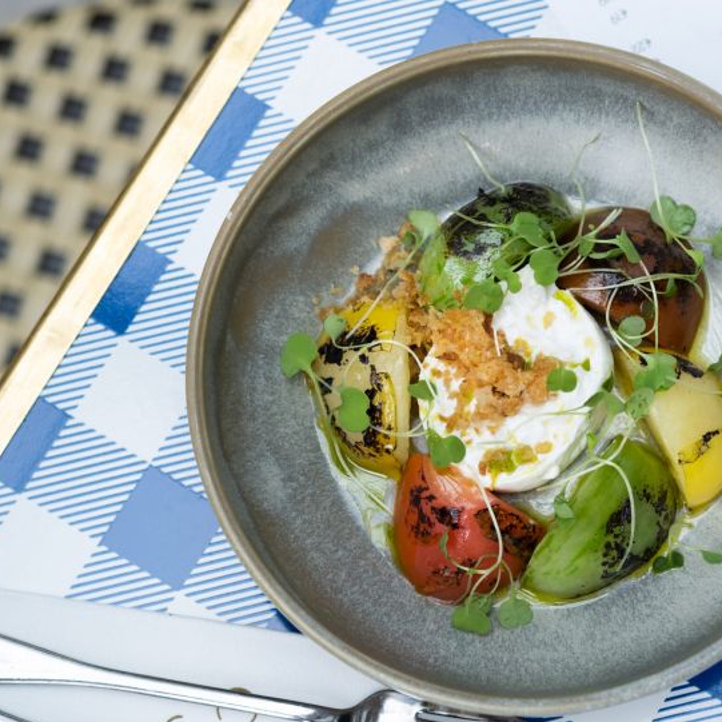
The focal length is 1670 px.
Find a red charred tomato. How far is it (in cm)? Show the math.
Location: (462, 529)
Edges: (397, 501), (522, 569)
Span in pixels = √((522 - 397)² + (569 - 501)²) = 142 px
Actual span ≈ 4.7 cm
Depth = focal length × actual span / span in pixels = 1670 × 4.7 / 142 = 55.3 cm
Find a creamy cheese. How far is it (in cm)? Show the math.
Location: (539, 421)
Edges: (489, 487), (571, 295)
Span in pixels = √((571 - 489)² + (487 - 295)²) = 209 px
Actual span ≈ 6.9 cm
Depth = focal length × actual span / span in pixels = 1670 × 6.9 / 209 = 55.1 cm
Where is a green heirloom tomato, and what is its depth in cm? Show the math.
Location: (606, 527)
Edges: (541, 597), (665, 466)
Span in pixels = √((665 - 541)² + (597 - 466)²) = 180 px
Actual span ≈ 5.9 cm
Depth = focal length × actual span / span in pixels = 1670 × 5.9 / 180 = 54.7 cm
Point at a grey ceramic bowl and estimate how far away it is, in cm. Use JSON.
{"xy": [439, 174], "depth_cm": 58.2}
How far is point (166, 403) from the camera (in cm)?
59.5
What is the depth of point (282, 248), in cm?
56.9
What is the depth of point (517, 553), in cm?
55.3
